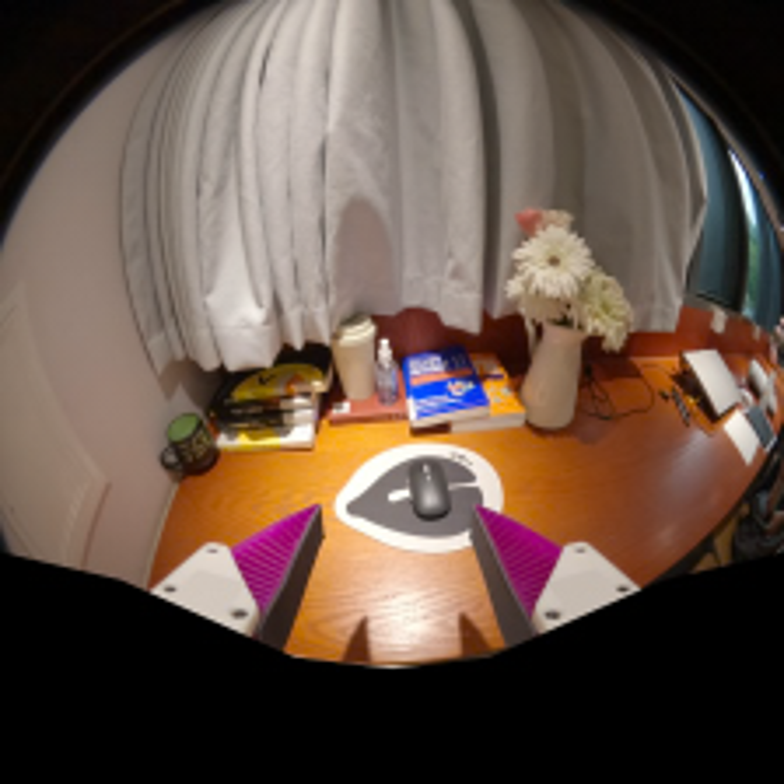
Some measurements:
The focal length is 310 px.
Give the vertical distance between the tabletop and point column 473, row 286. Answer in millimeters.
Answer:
263 mm.
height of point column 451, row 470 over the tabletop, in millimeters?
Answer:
0 mm.
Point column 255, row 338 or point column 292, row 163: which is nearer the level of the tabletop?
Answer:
Point column 255, row 338.
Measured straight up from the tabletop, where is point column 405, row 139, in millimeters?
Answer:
524 mm.
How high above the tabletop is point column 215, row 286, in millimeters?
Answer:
325 mm.
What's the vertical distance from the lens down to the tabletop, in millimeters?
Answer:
419 mm.
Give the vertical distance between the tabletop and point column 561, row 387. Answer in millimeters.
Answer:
95 mm.
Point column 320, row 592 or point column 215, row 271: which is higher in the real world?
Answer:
Point column 215, row 271.
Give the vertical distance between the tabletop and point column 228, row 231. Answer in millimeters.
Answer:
402 mm.
